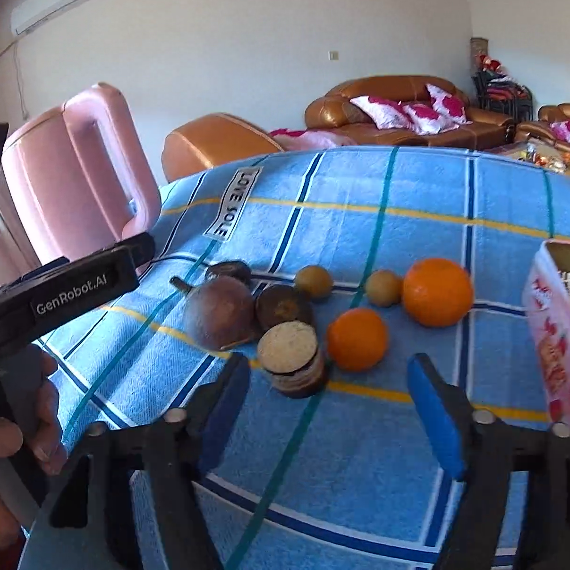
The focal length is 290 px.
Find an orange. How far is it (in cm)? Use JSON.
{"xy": [437, 289], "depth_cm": 16.2}
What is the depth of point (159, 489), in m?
0.04
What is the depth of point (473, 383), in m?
0.14
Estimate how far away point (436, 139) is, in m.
1.83
